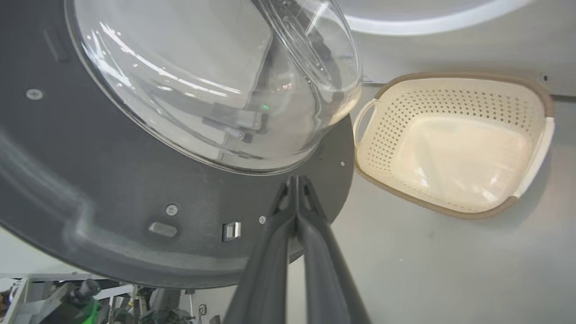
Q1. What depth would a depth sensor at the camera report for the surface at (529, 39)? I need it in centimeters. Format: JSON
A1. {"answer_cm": 29.7}

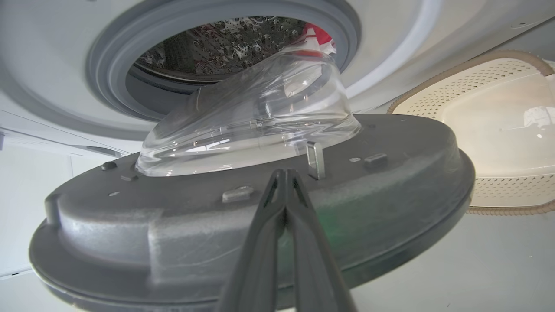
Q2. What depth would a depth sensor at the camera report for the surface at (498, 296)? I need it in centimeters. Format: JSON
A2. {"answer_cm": 40.8}

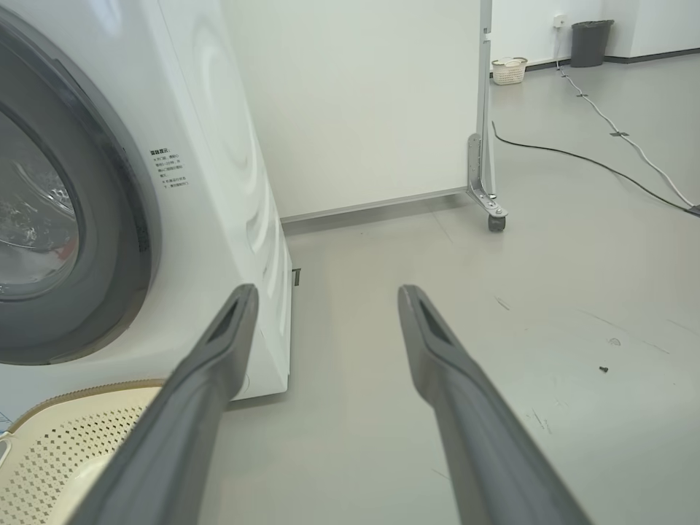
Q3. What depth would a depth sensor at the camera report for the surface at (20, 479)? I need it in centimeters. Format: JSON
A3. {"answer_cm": 46.0}

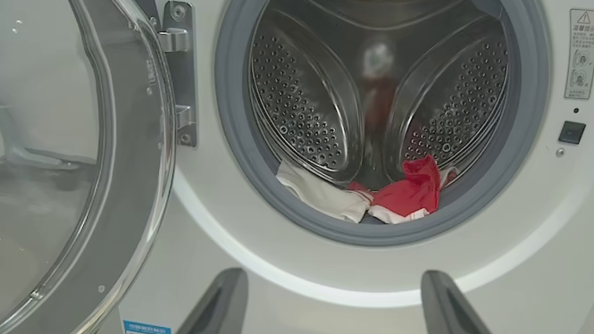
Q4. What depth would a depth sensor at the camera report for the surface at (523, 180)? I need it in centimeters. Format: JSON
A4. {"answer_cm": 45.2}

